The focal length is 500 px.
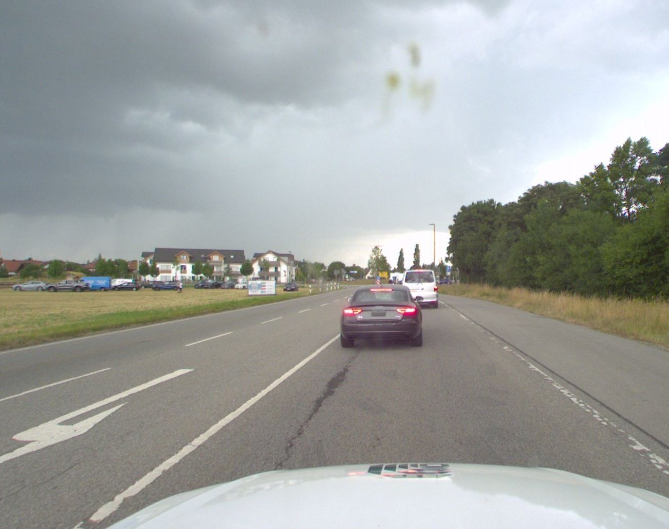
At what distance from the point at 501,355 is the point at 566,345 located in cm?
260

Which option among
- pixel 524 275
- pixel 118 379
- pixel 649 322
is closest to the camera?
pixel 118 379

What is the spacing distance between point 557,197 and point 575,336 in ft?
152

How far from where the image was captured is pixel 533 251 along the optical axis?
36.9 metres

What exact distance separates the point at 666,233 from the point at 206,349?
67.6 feet

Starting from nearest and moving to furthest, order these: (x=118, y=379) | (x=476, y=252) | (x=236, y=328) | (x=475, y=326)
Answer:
(x=118, y=379) < (x=475, y=326) < (x=236, y=328) < (x=476, y=252)

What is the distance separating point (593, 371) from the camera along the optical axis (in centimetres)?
754

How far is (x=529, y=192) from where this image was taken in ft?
188

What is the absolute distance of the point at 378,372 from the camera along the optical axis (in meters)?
8.08

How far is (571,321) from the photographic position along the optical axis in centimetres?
1786

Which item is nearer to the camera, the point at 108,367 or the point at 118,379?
the point at 118,379

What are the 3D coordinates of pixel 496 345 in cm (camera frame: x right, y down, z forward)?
(364, 178, 1063)

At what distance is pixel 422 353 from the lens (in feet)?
32.2

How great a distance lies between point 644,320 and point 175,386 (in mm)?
12768

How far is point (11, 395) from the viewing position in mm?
7666

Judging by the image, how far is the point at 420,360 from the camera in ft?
29.6

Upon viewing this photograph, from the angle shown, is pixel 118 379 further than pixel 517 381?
Yes

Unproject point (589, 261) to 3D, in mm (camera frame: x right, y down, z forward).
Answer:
(14354, -157, 26204)

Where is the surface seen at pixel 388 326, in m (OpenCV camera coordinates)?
(1.17, 1.26, 10.13)

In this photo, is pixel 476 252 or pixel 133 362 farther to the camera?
pixel 476 252

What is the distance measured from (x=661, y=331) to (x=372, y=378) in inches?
388

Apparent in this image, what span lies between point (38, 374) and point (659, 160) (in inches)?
1785

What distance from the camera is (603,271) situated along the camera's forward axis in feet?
86.5
